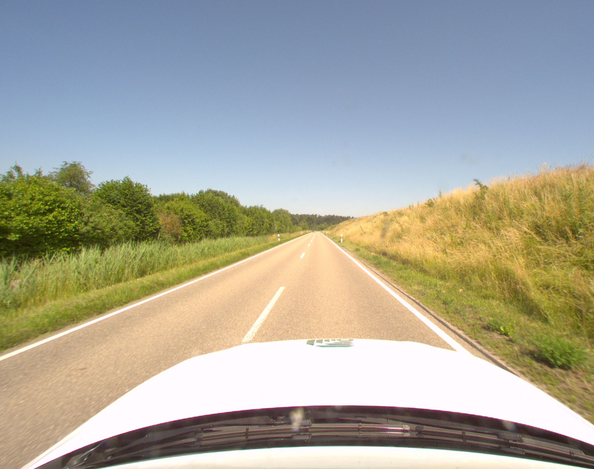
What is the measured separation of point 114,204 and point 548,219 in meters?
22.7

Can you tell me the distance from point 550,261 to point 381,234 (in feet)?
65.0

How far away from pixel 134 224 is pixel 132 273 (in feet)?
36.1

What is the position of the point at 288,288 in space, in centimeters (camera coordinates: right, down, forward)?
(-17, 141, 783)

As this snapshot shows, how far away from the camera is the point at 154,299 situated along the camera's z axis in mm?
7055

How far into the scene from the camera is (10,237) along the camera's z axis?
1276 cm

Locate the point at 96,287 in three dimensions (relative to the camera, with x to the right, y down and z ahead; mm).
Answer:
(-5627, 1474, 8959)

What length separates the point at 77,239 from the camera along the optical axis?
16005 mm

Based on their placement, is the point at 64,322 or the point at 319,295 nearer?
the point at 64,322

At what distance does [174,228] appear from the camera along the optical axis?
86.0 ft

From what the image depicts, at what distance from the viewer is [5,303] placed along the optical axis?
653 centimetres

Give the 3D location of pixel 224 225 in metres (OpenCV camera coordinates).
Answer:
(-8.83, -1.16, 37.52)

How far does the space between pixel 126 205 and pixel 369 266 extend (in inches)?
662

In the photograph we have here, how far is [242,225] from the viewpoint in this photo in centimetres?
4557

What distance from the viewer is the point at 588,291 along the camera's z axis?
4200 mm

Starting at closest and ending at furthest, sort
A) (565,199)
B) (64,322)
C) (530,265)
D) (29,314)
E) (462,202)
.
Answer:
1. (64,322)
2. (29,314)
3. (530,265)
4. (565,199)
5. (462,202)

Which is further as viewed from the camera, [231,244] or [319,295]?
[231,244]

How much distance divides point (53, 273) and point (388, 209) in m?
44.3

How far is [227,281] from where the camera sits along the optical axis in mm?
9053

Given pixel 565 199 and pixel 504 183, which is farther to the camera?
pixel 504 183

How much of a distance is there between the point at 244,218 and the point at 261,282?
39903mm

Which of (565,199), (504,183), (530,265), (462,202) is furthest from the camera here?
(462,202)

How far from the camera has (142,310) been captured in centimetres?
612
